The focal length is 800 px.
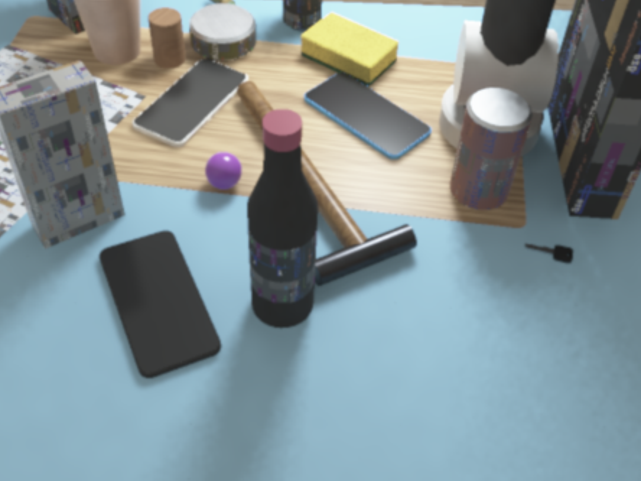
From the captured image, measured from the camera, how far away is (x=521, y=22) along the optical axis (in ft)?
2.618

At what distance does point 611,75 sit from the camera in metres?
0.754

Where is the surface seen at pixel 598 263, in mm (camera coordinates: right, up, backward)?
(288, -24, -823)

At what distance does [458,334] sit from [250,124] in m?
0.359

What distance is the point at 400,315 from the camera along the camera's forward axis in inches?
30.42

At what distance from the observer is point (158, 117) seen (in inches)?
36.68

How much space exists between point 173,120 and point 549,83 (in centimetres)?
42.4

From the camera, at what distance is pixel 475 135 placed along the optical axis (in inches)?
31.13

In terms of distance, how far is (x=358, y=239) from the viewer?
2.623ft

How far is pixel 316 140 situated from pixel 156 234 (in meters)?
0.225

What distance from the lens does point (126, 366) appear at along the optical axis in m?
0.727

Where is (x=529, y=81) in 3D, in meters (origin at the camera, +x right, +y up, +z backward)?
(0.223, 0.169, -0.843)

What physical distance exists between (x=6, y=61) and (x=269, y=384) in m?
0.568

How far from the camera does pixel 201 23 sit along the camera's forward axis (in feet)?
3.313

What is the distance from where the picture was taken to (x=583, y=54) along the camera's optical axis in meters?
0.844

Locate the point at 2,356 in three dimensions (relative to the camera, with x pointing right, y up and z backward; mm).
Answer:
(-285, -103, -730)
